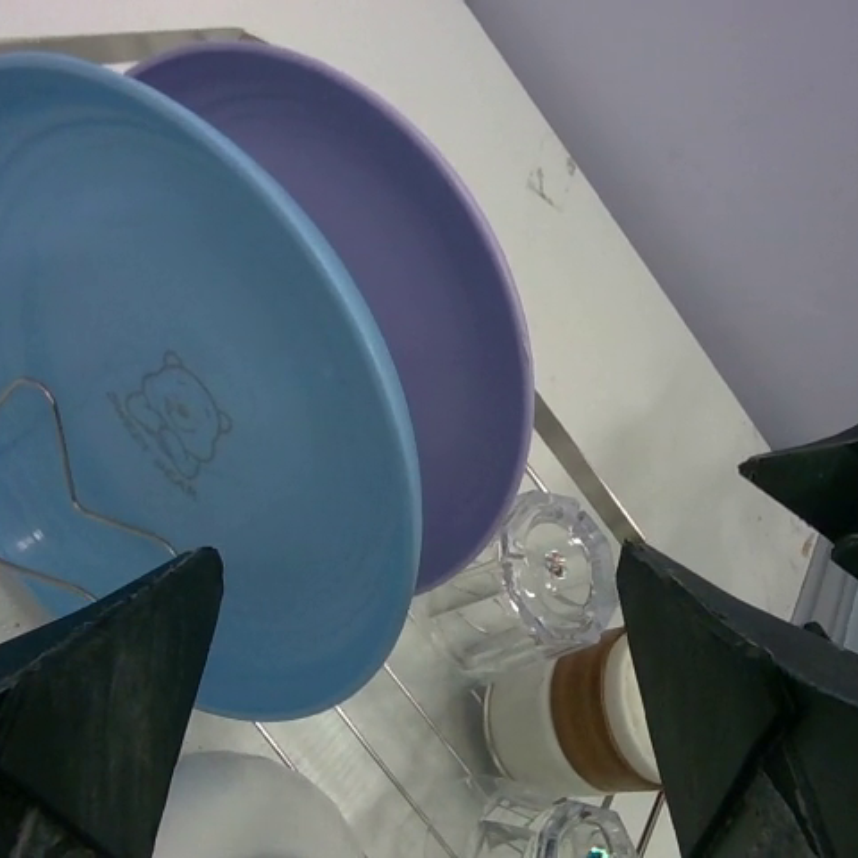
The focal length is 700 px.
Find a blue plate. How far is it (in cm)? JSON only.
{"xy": [84, 242], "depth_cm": 19.9}
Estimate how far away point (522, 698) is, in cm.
32.5
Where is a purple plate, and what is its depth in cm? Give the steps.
Pixel: (406, 227)
Edge pixels: (252, 46), (507, 507)
Span in pixels = √((507 − 252)² + (507 − 46)²) = 527 px
Physical span ≈ 15.4 cm
Depth = focal length × physical span ÷ span in pixels = 700 × 15.4 ÷ 527 = 20.5 cm
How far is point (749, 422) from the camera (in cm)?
72.1
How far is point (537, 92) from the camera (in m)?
0.750
